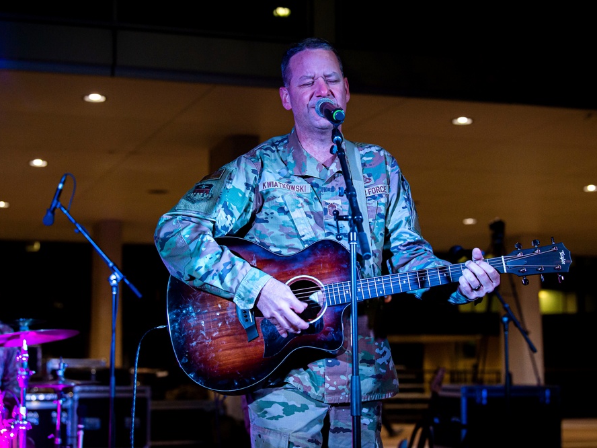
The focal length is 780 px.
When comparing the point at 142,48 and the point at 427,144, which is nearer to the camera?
the point at 142,48

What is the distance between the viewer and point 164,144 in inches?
354

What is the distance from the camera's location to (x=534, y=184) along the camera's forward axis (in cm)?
1091

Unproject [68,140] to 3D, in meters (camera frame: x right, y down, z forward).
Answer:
(-2.57, -0.93, 8.76)

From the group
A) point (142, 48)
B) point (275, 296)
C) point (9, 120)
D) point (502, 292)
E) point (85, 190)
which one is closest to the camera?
point (275, 296)

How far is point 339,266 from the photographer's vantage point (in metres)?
2.57

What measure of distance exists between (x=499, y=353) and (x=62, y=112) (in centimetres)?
1642

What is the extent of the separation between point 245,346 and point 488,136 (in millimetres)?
6508

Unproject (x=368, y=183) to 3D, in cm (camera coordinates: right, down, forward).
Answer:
(24, -14, 274)

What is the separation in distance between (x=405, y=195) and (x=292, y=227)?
45 centimetres

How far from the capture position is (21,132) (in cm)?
841

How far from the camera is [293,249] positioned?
264 cm

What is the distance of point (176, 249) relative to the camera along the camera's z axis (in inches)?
98.8

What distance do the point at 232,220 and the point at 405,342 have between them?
1971 cm

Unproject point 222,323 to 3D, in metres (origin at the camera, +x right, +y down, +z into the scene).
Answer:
(-0.25, 0.33, 2.63)

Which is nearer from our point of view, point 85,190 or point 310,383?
point 310,383

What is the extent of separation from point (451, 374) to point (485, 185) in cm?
1075

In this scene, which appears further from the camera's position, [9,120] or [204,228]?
[9,120]

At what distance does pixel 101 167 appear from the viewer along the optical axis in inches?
398

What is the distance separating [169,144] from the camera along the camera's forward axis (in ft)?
29.4

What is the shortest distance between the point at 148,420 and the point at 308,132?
6966 mm

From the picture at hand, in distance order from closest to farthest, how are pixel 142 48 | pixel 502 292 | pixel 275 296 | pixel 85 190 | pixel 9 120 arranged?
pixel 275 296
pixel 142 48
pixel 9 120
pixel 85 190
pixel 502 292

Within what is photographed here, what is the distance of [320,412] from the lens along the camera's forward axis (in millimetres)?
2452
